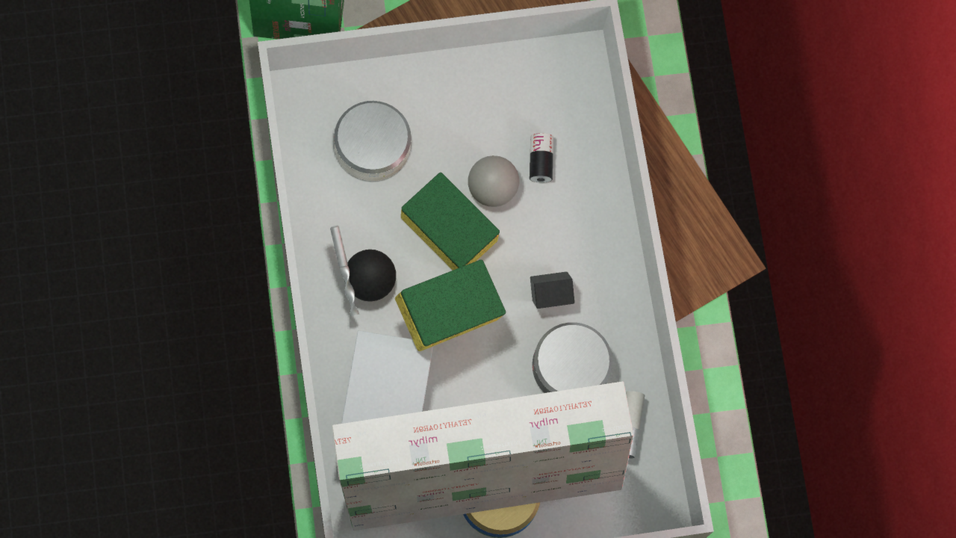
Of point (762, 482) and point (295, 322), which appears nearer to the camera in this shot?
point (295, 322)

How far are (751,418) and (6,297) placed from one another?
1138 millimetres

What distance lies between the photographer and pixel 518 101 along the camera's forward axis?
240.9 centimetres

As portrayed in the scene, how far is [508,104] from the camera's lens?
2408 mm

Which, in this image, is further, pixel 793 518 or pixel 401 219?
pixel 793 518

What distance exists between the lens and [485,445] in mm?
2054

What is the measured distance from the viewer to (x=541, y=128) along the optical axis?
2403mm

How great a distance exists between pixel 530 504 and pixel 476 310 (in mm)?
212

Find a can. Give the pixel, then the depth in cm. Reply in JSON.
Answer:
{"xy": [571, 358], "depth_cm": 230.0}

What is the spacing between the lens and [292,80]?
94.50 inches

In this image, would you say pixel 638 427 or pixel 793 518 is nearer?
pixel 638 427

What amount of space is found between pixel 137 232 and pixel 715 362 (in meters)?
1.20

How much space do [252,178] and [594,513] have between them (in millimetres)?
1168

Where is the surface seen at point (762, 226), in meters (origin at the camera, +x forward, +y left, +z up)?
(3.292, -0.439, 0.066)

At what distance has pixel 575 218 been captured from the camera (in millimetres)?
2377

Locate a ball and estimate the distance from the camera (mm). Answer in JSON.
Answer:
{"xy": [371, 275], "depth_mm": 2290}

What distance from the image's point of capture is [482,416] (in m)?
2.06

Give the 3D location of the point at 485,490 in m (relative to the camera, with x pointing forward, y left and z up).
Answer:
(2.165, -0.008, -0.224)

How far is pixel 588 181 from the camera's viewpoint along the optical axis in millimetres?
2389
